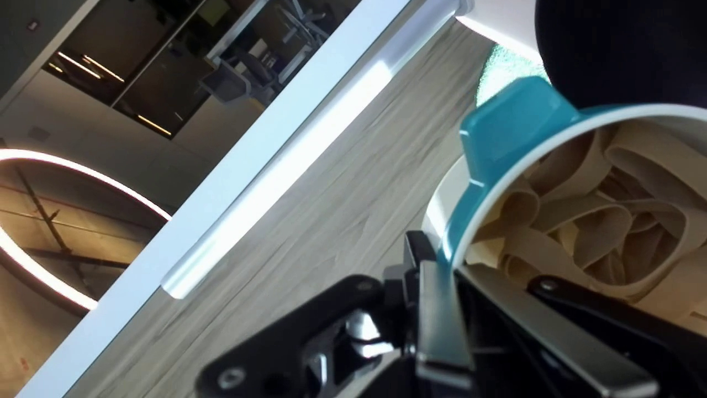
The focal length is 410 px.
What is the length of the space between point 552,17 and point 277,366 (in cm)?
19.8

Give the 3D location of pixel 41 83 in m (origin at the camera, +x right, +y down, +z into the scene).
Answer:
(-3.098, -1.162, 4.008)

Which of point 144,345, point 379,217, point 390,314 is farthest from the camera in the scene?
point 144,345

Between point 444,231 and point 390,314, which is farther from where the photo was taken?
point 444,231

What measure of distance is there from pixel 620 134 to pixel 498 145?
51mm

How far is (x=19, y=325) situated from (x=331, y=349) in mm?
3638

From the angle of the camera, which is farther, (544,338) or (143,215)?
(143,215)

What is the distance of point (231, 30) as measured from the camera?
13.261ft

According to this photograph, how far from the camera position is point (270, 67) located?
13.457ft

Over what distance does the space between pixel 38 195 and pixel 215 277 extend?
4098 millimetres

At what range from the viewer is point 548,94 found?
0.400ft

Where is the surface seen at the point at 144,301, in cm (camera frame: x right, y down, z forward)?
(-45.1, 21.4, 86.7)

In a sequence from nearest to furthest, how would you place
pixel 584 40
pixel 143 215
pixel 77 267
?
pixel 584 40 → pixel 77 267 → pixel 143 215

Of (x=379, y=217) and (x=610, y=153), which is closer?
(x=610, y=153)

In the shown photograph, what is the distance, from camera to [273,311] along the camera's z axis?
76.8cm

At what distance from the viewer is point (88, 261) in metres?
3.66

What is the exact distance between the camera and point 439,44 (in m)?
0.83

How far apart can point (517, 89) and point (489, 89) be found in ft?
1.80

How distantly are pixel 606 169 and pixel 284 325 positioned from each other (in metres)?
0.13

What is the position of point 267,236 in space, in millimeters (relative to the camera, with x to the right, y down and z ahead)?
(-179, 71, 821)

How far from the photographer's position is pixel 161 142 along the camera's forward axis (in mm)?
4698

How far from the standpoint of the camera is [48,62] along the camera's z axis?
4060 millimetres

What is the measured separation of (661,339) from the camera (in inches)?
3.87
